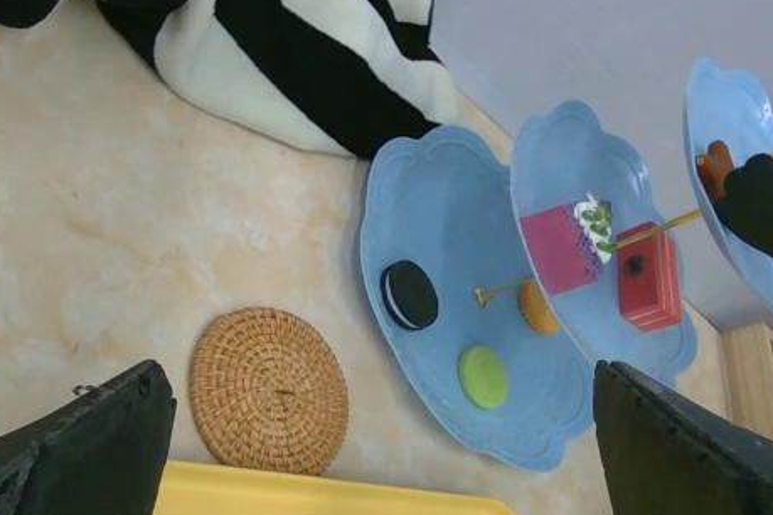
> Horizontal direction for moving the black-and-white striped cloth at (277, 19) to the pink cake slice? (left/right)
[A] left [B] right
[B] right
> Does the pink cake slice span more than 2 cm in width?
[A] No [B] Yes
[B] Yes
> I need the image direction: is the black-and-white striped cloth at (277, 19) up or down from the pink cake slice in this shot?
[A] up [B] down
[A] up
